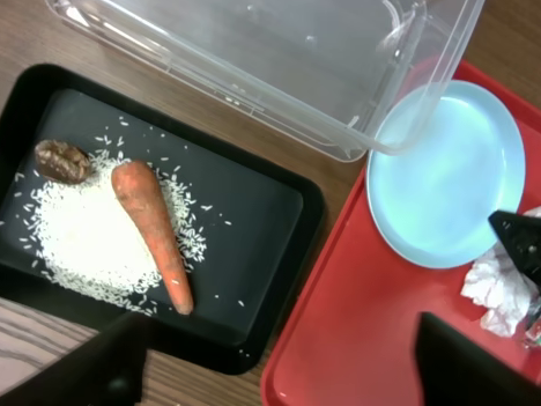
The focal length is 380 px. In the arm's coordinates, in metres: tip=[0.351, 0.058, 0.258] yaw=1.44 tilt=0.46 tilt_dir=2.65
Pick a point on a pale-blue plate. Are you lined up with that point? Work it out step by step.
Pale-blue plate: pixel (438, 186)
Spot straight below the gripper: (234, 227)
Gap right in the picture ≈ 0.211 m
Gap up in the picture ≈ 0.042 m
Picture right, in the arm's axes = (cos(yaw), sin(yaw)) = (cos(1.44), sin(1.44)) = (0.130, 0.991)
Picture up, in the arm's axes = (-sin(yaw), cos(yaw)) = (-0.991, 0.130)
Move = gap right × picture right + gap up × picture up = 0.211 × (0.130, 0.991) + 0.042 × (-0.991, 0.130) = (-0.014, 0.215) m
New position = tip + move = (0.351, 0.058) + (-0.014, 0.215) = (0.337, 0.273) m
Length of the move = √((-0.014)² + 0.215²) = 0.215 m
Lined up (within 0.02 m)? 0.215 ≥ 0.02, so no
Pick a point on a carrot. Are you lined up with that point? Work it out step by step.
Carrot: pixel (135, 184)
Spot straight below the gripper: (234, 227)
Gap right in the picture ≈ -0.081 m
Gap up in the picture ≈ 0.040 m
Picture right, in the arm's axes = (cos(yaw), sin(yaw)) = (cos(1.44), sin(1.44)) = (0.130, 0.991)
Picture up, in the arm's axes = (-sin(yaw), cos(yaw)) = (-0.991, 0.130)
Move = gap right × picture right + gap up × picture up = -0.081 × (0.130, 0.991) + 0.040 × (-0.991, 0.130) = (-0.050, -0.075) m
New position = tip + move = (0.351, 0.058) + (-0.050, -0.075) = (0.301, -0.017) m
Length of the move = √((-0.050)² + (-0.075)²) = 0.090 m
Lined up (within 0.02 m)? 0.090 ≥ 0.02, so no
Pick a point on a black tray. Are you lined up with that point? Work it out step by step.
Black tray: pixel (60, 106)
Spot straight below the gripper: (234, 227)
Gap right in the picture ≈ -0.152 m
Gap up in the picture ≈ 0.107 m
Picture right, in the arm's axes = (cos(yaw), sin(yaw)) = (cos(1.44), sin(1.44)) = (0.130, 0.991)
Picture up, in the arm's axes = (-sin(yaw), cos(yaw)) = (-0.991, 0.130)
Move = gap right × picture right + gap up × picture up = -0.152 × (0.130, 0.991) + 0.107 × (-0.991, 0.130) = (-0.126, -0.137) m
New position = tip + move = (0.351, 0.058) + (-0.126, -0.137) = (0.225, -0.079) m
Length of the move = √((-0.126)² + (-0.137)²) = 0.186 m
Lined up (within 0.02 m)? 0.186 ≥ 0.02, so no
